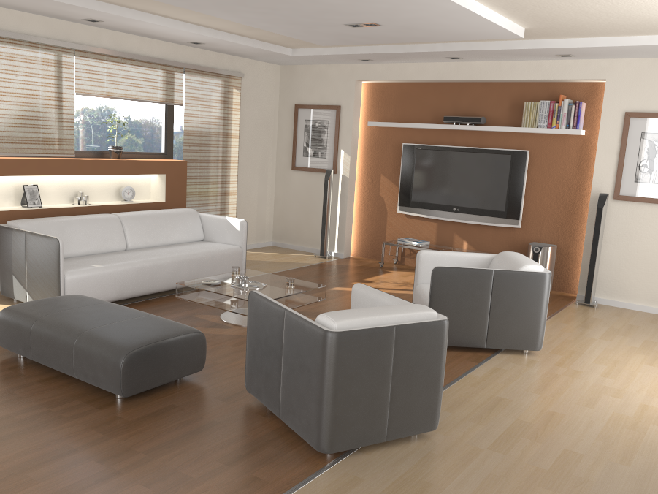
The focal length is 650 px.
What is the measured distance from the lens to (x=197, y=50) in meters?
7.64

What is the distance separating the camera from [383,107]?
8.41m

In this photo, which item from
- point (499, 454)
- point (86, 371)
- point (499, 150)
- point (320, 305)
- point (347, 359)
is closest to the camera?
point (347, 359)

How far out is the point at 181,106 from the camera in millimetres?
7885

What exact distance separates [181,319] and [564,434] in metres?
3.10

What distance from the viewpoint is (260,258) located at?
828cm

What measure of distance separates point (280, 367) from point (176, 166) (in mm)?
4616

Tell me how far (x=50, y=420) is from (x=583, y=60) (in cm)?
604

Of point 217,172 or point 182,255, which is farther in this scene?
point 217,172

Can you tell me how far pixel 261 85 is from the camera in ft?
28.4

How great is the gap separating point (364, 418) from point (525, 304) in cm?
219

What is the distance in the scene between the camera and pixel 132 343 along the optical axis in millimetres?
3641

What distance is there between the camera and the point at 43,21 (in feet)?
19.7

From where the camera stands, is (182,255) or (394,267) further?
(394,267)

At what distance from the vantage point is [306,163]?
29.0ft

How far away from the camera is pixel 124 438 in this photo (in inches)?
127

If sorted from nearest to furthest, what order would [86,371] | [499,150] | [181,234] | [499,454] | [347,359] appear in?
[347,359], [499,454], [86,371], [181,234], [499,150]

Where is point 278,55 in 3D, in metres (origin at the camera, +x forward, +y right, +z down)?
(7.93, -0.62, -2.33)

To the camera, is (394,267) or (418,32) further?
(394,267)

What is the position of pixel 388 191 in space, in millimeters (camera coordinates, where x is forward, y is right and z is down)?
(8490, 772, -720)

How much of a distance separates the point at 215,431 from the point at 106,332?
0.95 m

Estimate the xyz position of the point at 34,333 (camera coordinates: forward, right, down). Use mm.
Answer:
(3950, -1813, 533)

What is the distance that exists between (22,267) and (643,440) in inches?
185
